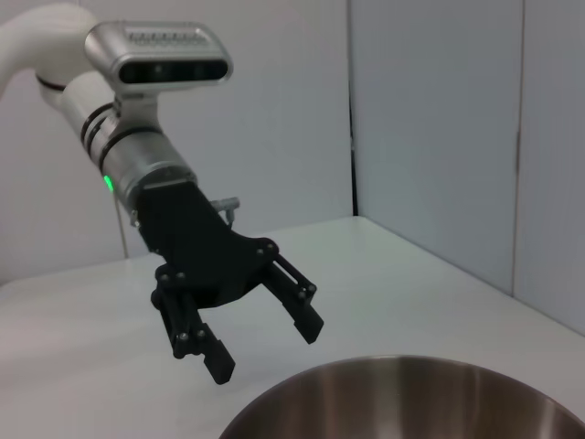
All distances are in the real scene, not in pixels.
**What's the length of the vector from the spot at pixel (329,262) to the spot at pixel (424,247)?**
roughly 5.6 inches

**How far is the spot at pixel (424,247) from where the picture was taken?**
roughly 31.7 inches

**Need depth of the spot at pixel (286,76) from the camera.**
roughly 33.9 inches

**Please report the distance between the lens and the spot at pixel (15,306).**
roughly 27.6 inches

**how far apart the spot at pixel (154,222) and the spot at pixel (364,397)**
roughly 7.6 inches

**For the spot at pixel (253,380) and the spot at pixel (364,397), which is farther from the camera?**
the spot at pixel (253,380)

